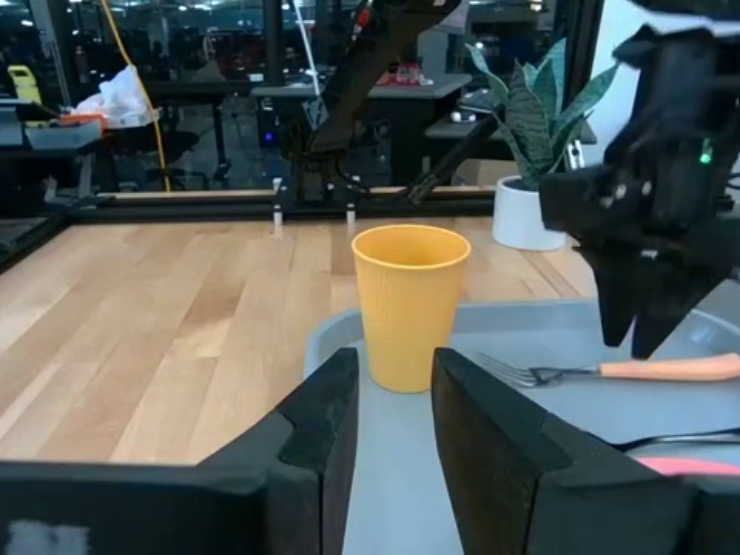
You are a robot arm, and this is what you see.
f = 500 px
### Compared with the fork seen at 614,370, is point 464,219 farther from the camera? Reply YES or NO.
YES.

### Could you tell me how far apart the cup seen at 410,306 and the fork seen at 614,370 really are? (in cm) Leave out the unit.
18.8

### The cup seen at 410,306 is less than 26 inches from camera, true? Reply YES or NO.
YES.

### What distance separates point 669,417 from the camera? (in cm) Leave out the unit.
36.9

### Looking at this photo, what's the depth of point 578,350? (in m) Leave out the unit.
0.446

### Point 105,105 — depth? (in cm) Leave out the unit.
213.2

